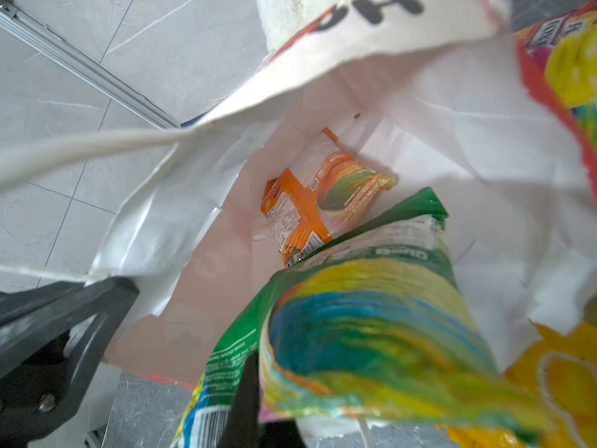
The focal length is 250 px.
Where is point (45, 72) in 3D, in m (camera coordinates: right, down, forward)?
(-0.558, -0.315, 0.478)

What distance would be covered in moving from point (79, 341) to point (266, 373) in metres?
0.094

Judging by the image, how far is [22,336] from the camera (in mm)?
77

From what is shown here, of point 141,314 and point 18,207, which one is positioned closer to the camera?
point 141,314

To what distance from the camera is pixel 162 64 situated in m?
0.533

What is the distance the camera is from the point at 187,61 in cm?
52.4

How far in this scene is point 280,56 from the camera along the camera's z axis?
0.065 meters

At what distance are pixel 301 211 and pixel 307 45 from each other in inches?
6.88

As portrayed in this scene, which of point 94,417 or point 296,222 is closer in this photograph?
point 296,222

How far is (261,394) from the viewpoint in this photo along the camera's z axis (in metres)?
0.070

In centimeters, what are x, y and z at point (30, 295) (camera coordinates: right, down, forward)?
(-10.6, 2.7, 8.5)

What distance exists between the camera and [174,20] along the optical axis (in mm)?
448

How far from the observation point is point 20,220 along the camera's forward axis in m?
0.422

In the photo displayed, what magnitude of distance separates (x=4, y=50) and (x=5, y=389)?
71.1 centimetres

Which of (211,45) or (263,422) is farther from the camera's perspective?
(211,45)

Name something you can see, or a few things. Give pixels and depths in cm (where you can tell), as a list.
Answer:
- orange packet [307,202]: 23.2 cm
- green snack packet [366,310]

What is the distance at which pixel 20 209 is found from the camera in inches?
16.72

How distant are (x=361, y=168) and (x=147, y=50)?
0.572 meters
